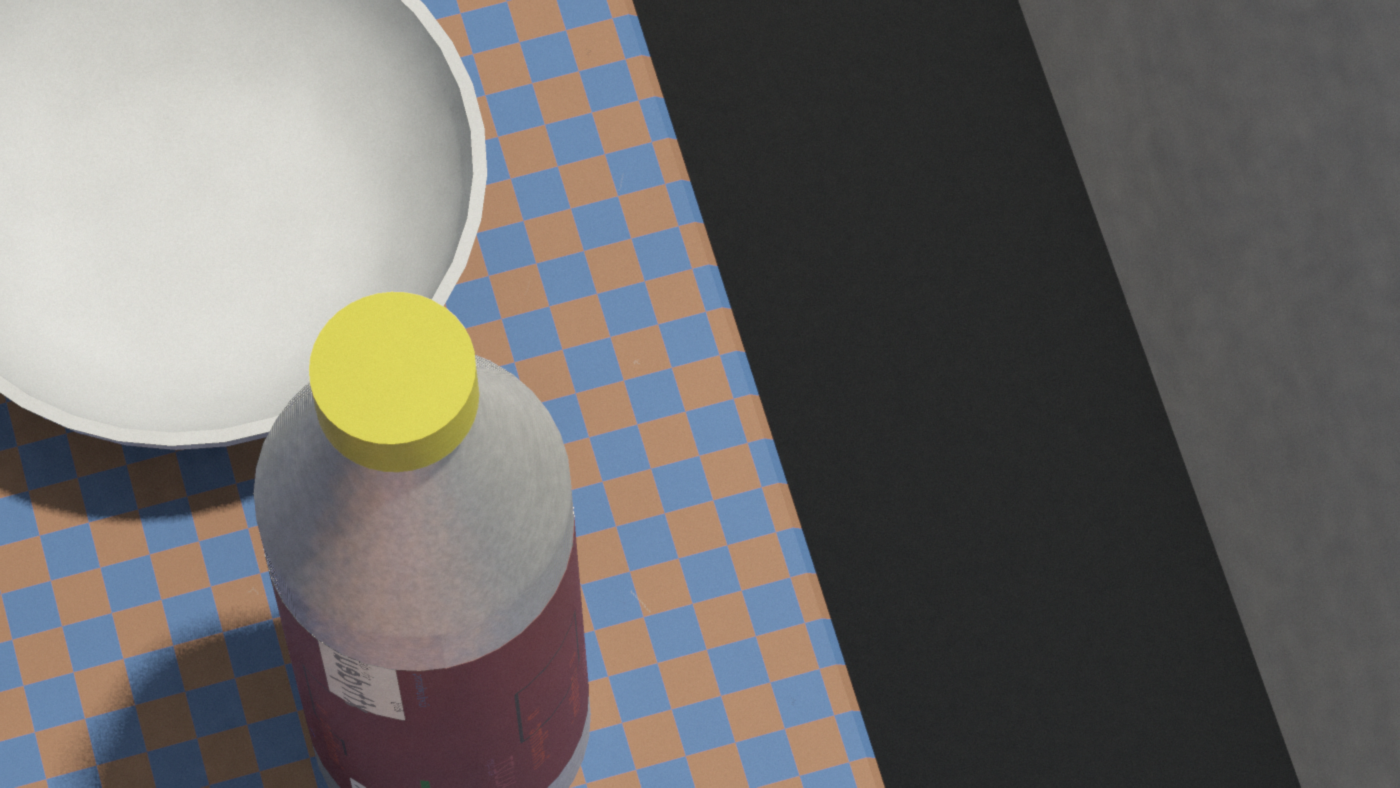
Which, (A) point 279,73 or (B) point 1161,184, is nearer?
(A) point 279,73

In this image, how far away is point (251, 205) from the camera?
3.433 feet

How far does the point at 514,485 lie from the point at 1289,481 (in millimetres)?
698

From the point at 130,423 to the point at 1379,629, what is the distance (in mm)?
564

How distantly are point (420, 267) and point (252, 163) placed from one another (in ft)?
0.175

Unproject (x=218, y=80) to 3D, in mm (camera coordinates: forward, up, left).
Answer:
(1056, 71, 110)

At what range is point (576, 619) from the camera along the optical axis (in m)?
0.929

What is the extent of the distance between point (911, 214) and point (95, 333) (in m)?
0.721

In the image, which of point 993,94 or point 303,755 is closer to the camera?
point 303,755

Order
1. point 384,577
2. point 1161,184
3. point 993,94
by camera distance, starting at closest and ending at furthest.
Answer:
point 384,577 < point 1161,184 < point 993,94

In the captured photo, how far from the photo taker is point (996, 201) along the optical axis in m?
1.722

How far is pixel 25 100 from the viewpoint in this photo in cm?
104.4

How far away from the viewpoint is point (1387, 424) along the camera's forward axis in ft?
4.518

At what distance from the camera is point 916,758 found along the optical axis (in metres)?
1.633

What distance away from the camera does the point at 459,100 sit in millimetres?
1020

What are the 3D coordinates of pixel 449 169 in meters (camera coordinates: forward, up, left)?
(1.026, 0.050, 0.056)

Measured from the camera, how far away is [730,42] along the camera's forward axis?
175.0cm

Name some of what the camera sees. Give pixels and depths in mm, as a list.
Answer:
- bottle (425, 559): 858 mm
